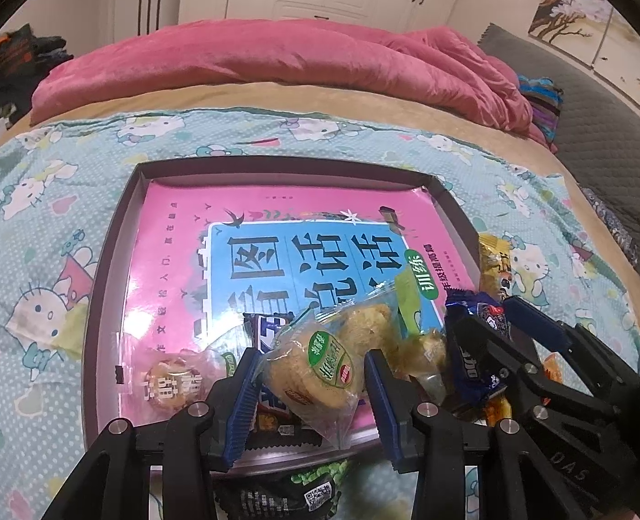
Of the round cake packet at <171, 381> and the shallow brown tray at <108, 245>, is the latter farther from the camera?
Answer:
Yep.
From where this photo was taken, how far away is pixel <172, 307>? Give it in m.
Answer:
0.158
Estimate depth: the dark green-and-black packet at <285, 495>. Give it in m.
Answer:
0.089
